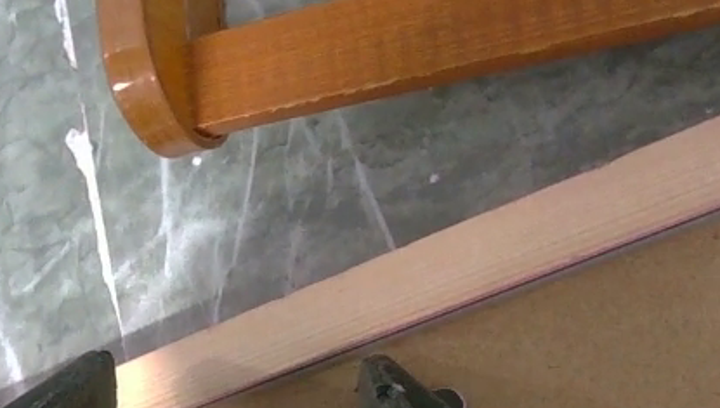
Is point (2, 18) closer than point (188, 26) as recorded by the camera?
No

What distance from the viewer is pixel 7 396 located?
19.0cm

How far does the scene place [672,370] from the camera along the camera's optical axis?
143 mm

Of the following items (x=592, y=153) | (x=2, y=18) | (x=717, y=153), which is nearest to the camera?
(x=717, y=153)

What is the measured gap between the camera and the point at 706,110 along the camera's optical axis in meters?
0.157

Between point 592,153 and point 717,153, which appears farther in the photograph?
point 592,153

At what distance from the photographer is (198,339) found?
15.9 centimetres

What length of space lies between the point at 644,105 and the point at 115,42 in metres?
0.106

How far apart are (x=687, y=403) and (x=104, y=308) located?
5.23 inches

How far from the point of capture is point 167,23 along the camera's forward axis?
0.510 ft

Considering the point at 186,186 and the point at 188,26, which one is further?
the point at 186,186

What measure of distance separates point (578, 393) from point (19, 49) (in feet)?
0.555

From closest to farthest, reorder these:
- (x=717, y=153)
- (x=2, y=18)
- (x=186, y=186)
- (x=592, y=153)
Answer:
(x=717, y=153), (x=592, y=153), (x=186, y=186), (x=2, y=18)

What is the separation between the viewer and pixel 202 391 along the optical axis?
0.158 meters

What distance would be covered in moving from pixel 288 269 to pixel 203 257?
0.022 metres

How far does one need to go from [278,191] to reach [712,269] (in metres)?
0.091

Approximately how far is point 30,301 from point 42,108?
5.3 cm

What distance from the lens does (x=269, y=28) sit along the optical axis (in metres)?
0.158

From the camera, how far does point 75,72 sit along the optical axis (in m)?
0.199

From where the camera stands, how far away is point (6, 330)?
19.4cm

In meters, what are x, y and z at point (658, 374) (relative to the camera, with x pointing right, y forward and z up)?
(0.054, 0.143, -0.032)

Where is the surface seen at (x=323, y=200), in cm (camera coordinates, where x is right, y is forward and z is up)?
(-0.9, 17.5, 0.1)

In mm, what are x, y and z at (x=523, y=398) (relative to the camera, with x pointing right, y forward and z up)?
(31, 148, -38)
